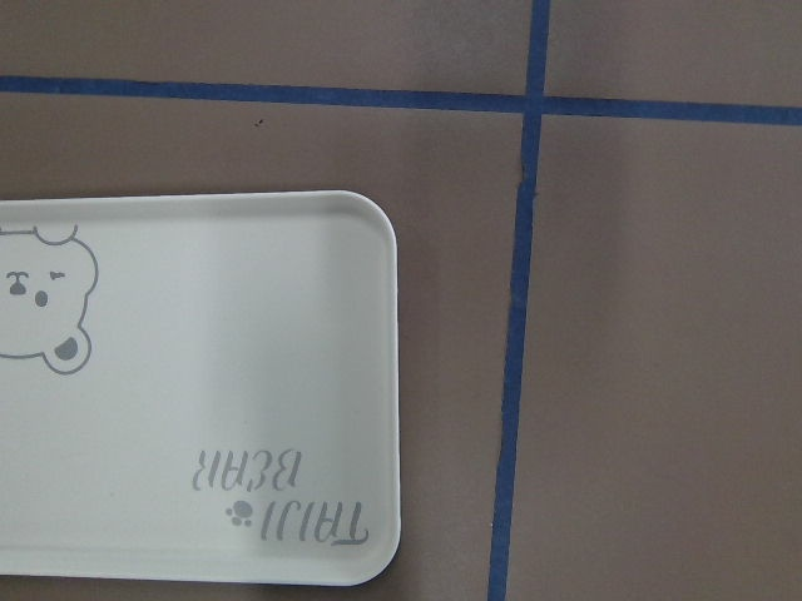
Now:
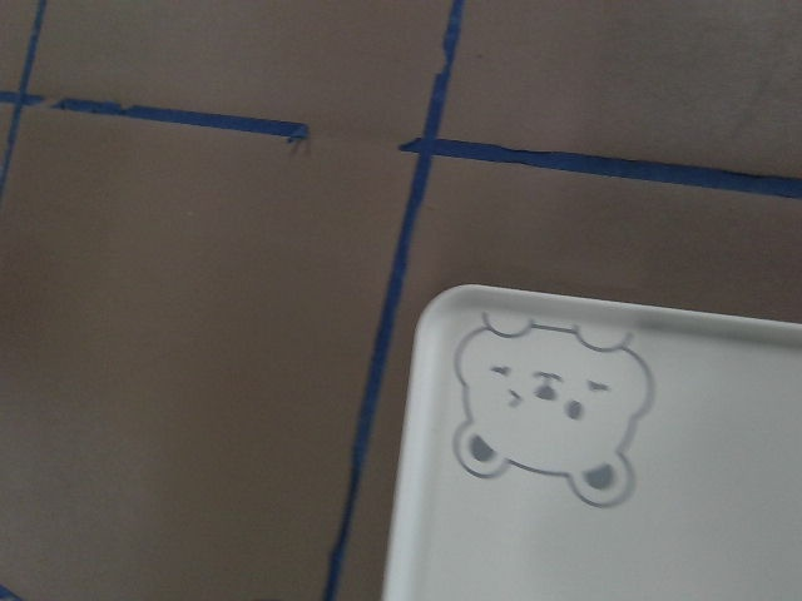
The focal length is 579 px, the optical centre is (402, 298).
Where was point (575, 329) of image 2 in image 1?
[34, 230]
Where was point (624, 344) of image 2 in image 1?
[72, 235]
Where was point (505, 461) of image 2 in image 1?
out of view
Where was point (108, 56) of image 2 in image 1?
out of view
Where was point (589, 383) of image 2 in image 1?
[50, 274]
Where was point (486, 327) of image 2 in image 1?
out of view
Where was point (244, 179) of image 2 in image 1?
out of view
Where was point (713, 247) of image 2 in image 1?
[130, 145]
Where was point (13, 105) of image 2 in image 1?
out of view
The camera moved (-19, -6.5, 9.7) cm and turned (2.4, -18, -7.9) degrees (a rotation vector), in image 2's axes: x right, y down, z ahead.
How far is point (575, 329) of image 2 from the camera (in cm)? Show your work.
Same point in image 1: (34, 230)
Lens distortion: small
Corrected for the turn = (34, 230) rotated by (-2.4, 18, 7.9) degrees = (263, 230)
Shift in x = 263 - 575 = -312 px
Pixels from centre = 263 - 402 = -139 px
Depth = (focal length × move right - pixels from centre × move ahead) / shift = (579 × (-19) - (-139) × 9.7) / (-312) = (-11001 - (-1348.3)) / (-312) = -9652.7 / (-312) = 30.9 cm
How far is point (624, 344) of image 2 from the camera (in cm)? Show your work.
Same point in image 1: (72, 235)
Lens distortion: small
Corrected for the turn = (72, 235) rotated by (-2.4, 18, 7.9) degrees = (291, 237)
Shift in x = 291 - 624 = -333 px
Pixels from centre = 291 - 402 = -111 px
Depth = (focal length × move right - pixels from centre × move ahead) / shift = (579 × (-19) - (-111) × 9.7) / (-333) = (-11001 - (-1076.7)) / (-333) = -9924.3 / (-333) = 29.8 cm
